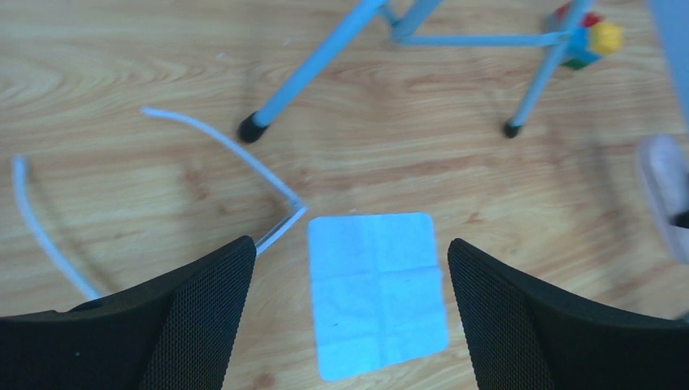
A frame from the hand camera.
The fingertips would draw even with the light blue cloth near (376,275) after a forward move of 8 centimeters.
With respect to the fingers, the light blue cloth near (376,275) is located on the right.
